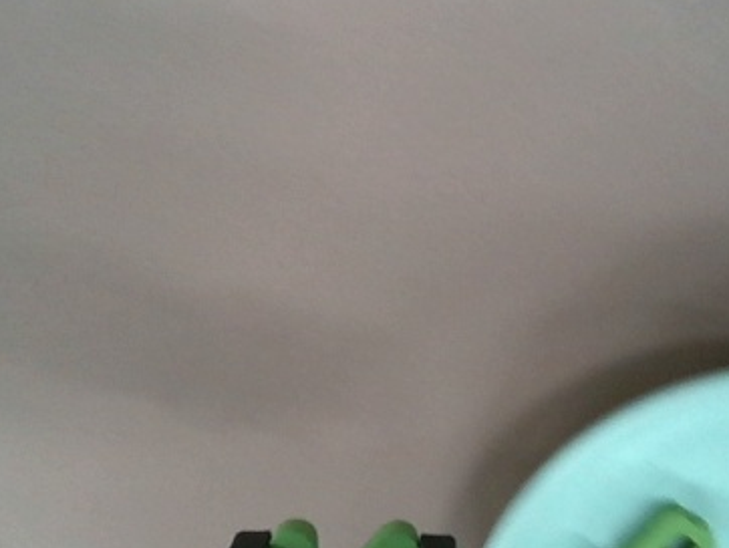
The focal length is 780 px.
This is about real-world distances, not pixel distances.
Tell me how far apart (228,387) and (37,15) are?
0.417 ft

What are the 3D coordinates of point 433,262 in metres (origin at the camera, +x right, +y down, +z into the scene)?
(0.021, -0.003, 0.240)

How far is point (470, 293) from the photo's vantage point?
241 millimetres

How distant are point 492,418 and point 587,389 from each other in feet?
0.104

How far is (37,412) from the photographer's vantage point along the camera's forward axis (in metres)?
0.273

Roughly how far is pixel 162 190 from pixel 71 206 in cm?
3.1

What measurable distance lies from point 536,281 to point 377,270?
0.049m

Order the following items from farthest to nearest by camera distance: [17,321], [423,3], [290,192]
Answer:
[17,321]
[290,192]
[423,3]

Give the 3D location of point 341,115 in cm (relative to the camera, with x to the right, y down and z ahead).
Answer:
(-0.7, -4.6, 23.0)

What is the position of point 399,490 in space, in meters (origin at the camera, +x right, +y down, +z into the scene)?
(0.012, 0.074, 0.265)

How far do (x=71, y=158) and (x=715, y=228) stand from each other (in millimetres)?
195

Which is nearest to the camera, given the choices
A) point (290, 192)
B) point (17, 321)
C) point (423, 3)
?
point (423, 3)

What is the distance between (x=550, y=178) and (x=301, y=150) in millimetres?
74

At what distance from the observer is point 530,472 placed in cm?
25.7

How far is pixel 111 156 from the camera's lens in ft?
0.796

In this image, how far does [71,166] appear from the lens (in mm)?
245

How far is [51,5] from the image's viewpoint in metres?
0.231

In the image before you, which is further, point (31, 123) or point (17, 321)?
point (17, 321)

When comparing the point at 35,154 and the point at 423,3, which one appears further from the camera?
the point at 35,154

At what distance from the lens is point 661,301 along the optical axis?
9.21 inches

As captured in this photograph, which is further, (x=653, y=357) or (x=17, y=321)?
(x=17, y=321)

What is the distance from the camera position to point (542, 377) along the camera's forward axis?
246 millimetres

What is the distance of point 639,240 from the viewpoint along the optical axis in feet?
0.753
